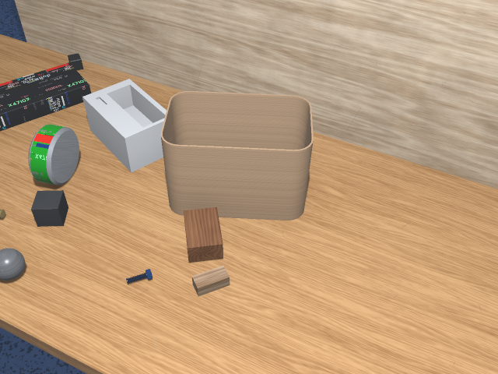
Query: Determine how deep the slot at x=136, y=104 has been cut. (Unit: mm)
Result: 41 mm
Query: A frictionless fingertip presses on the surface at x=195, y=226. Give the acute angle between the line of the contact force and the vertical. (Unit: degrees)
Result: 0°
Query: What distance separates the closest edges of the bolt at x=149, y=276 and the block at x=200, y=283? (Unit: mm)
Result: 50 mm
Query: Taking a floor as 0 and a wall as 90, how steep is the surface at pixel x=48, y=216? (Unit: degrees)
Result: 90°
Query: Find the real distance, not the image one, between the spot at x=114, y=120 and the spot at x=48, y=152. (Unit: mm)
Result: 111 mm
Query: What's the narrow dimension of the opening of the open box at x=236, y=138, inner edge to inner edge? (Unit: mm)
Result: 116 mm
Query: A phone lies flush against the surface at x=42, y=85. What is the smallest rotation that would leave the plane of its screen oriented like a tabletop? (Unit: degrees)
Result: 0°
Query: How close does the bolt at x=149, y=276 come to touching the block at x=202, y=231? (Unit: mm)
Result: 50 mm
